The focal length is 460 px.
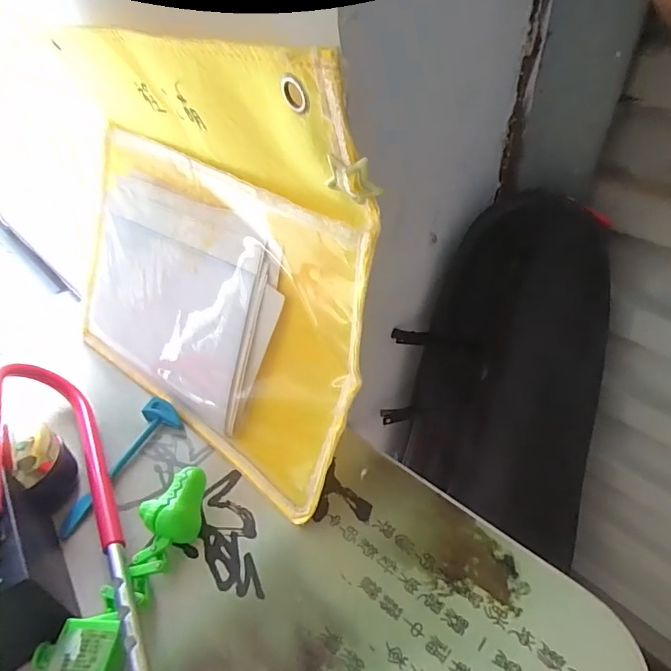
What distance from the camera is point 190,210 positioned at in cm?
35.9

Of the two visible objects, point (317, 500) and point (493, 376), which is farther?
point (493, 376)

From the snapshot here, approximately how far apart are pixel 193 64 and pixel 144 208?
0.641ft

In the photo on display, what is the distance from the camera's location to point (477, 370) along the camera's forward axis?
0.38 m

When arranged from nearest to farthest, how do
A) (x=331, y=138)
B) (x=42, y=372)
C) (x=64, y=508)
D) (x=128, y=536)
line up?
(x=331, y=138)
(x=128, y=536)
(x=64, y=508)
(x=42, y=372)

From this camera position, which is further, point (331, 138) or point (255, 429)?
point (255, 429)

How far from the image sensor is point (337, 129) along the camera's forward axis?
192mm

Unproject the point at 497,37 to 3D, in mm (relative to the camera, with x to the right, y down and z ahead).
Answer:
(105, -193, 297)

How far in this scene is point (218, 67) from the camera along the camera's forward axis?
0.740ft

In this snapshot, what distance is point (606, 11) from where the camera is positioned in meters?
0.28

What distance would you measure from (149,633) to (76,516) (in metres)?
0.10

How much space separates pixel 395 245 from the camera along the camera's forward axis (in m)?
0.31

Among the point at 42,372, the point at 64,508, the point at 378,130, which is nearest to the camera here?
the point at 378,130

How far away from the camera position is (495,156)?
359 millimetres

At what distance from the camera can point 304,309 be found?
1.033 ft

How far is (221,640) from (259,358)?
0.18m

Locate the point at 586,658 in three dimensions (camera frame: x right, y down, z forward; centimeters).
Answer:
(13.9, 17.9, 25.4)

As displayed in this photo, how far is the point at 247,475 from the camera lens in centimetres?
34.8

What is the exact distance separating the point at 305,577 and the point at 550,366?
0.25 m

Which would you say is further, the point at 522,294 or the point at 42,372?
the point at 42,372

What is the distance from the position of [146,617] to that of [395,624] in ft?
0.50

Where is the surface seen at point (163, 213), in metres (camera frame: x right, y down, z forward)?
(-0.144, -0.102, 0.385)

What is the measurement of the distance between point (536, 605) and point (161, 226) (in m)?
0.39
